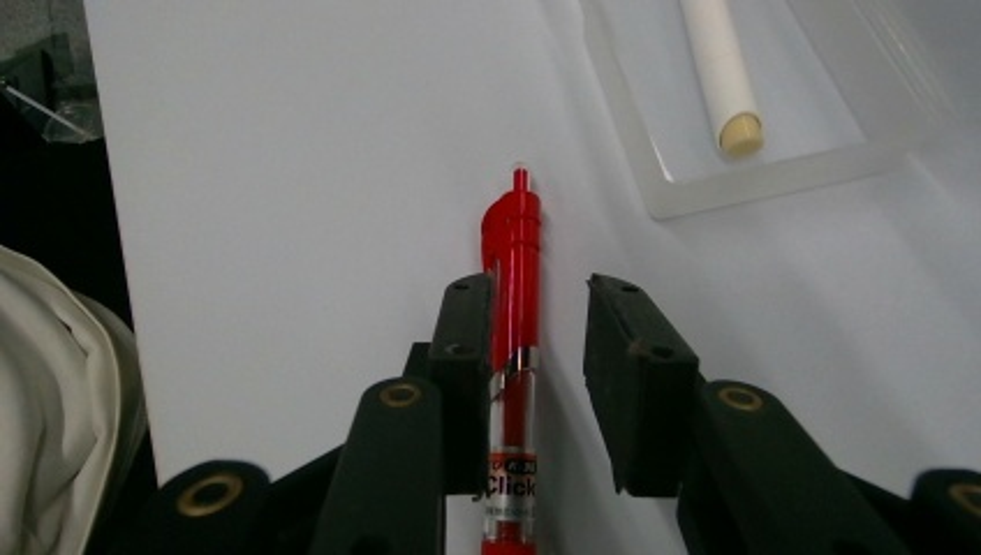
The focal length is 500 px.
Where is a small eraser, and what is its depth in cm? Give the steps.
Position in the image: (741, 137)
Endpoints: (741, 114), (741, 156)
Size in the image = 156 - 114 = 42 px
Physical size ≈ 1.1 cm
Distance = focal length · physical size / size in the image = 500 · 1.1 / 42 = 13.1 cm
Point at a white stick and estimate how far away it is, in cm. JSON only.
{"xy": [727, 91], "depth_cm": 14.2}
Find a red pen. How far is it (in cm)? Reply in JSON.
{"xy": [512, 218], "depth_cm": 13.5}
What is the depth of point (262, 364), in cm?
13.7
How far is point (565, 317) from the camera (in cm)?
13.2
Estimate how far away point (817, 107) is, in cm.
15.0
